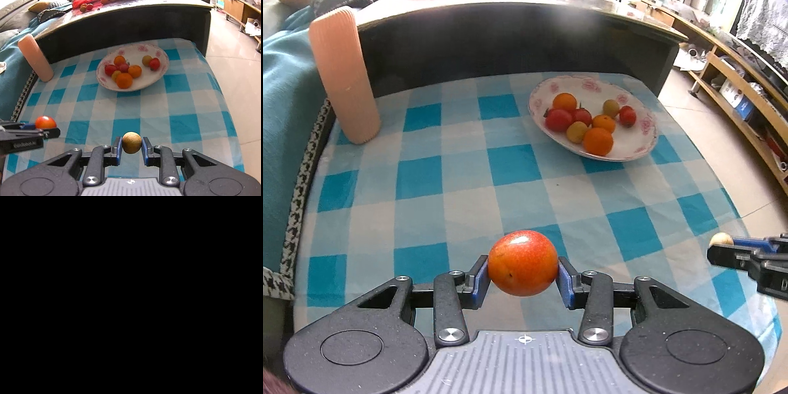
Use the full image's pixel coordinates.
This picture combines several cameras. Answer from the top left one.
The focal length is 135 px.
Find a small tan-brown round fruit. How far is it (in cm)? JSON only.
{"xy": [131, 142], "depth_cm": 13.0}
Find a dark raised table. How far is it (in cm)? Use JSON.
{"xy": [122, 25], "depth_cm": 36.1}
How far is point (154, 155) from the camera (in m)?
0.097
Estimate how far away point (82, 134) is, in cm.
27.6
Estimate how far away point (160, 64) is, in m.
0.320
